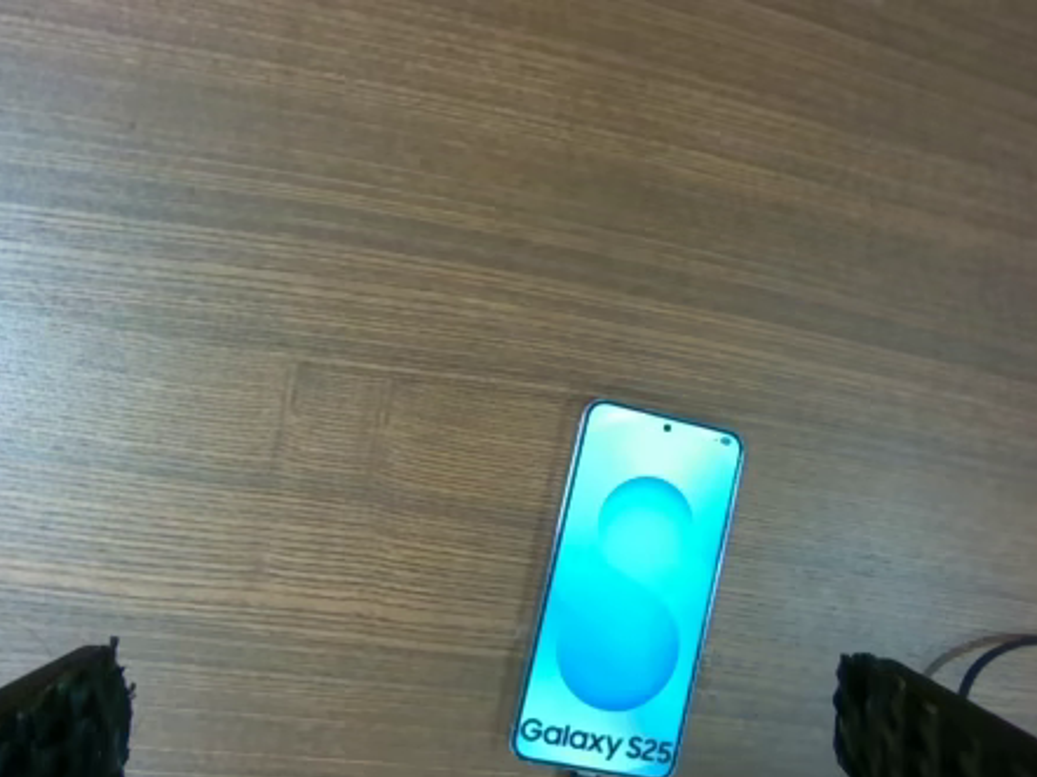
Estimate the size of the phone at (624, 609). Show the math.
Real span ≈ 14.6 cm
Endpoints: (587, 772), (668, 417)
Apparent span = sqrt((668 - 587)^2 + (772 - 417)^2) = 364 px
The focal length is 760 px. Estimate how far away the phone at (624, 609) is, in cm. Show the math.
Depth = focal length * real span / apparent span = 760 * 14.6 / 364 = 30.5 cm
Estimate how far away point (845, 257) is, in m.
0.34
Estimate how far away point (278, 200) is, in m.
0.29
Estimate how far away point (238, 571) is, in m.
0.29
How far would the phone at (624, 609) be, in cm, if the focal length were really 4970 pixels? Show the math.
Depth = focal length * real span / apparent span = 4970 * 14.6 / 364 = 199.3 cm
